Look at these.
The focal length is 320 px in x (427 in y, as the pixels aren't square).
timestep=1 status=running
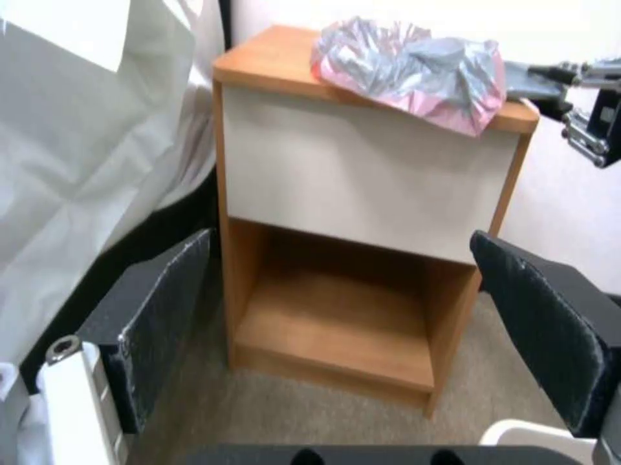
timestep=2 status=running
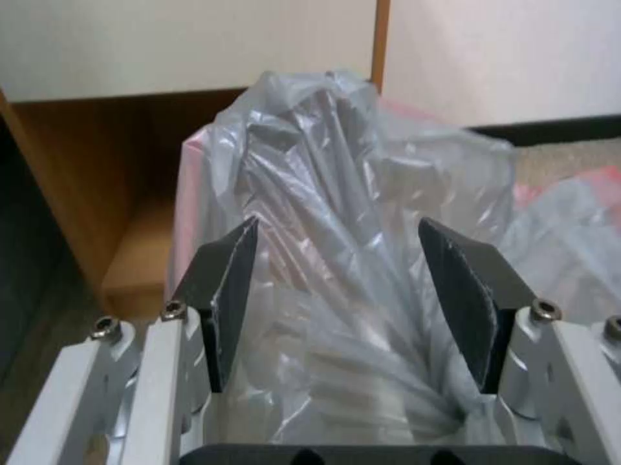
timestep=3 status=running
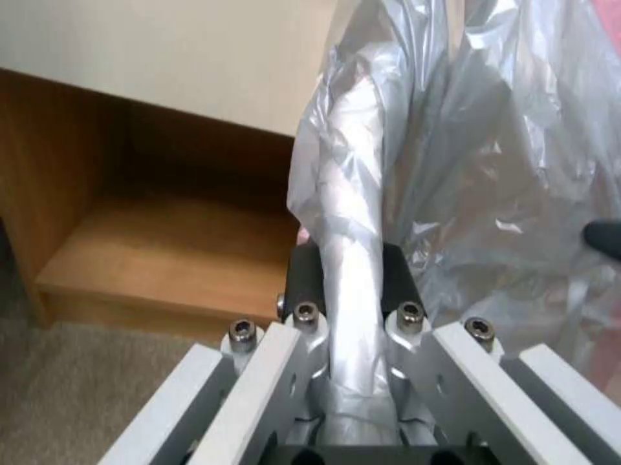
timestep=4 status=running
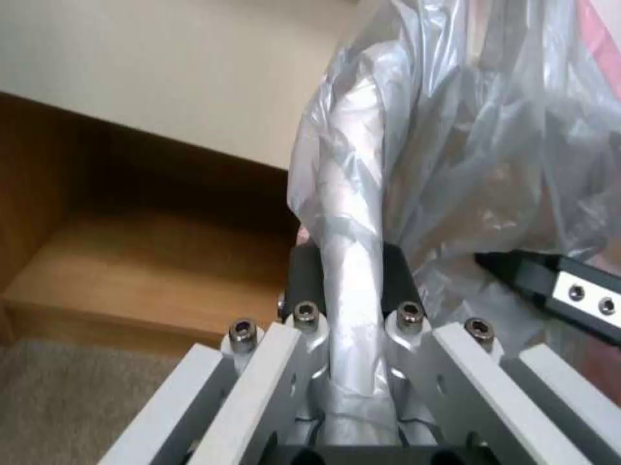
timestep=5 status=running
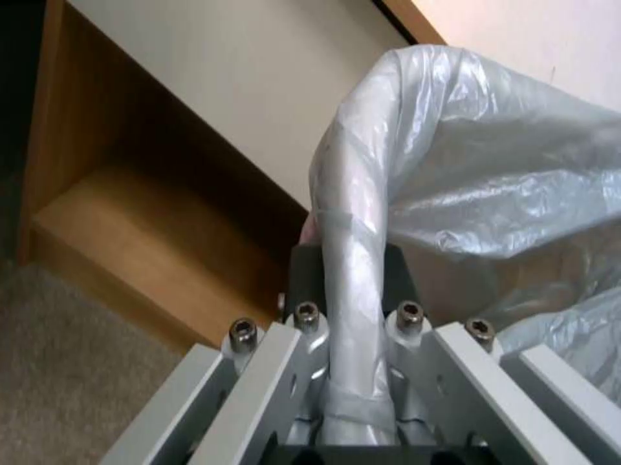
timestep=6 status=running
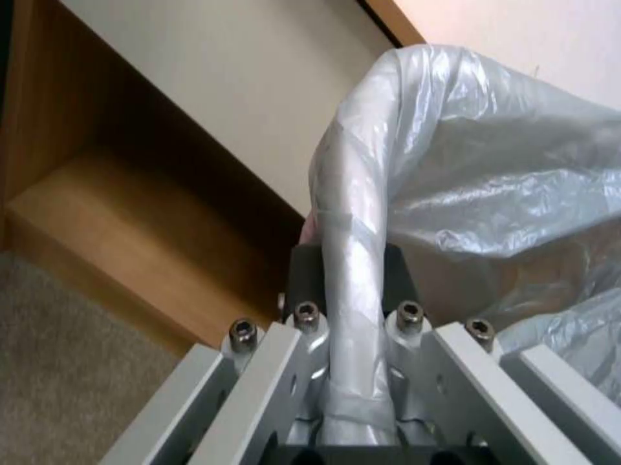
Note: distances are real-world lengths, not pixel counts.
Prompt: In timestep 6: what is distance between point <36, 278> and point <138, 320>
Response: 5.0 inches.

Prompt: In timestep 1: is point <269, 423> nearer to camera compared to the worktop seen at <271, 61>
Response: No.

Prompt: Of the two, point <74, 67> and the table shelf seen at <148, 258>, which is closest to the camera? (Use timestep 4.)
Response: Point <74, 67>.

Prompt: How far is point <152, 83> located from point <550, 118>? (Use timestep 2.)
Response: 33.7 inches.

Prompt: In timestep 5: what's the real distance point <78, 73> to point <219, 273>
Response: 10.2 inches.

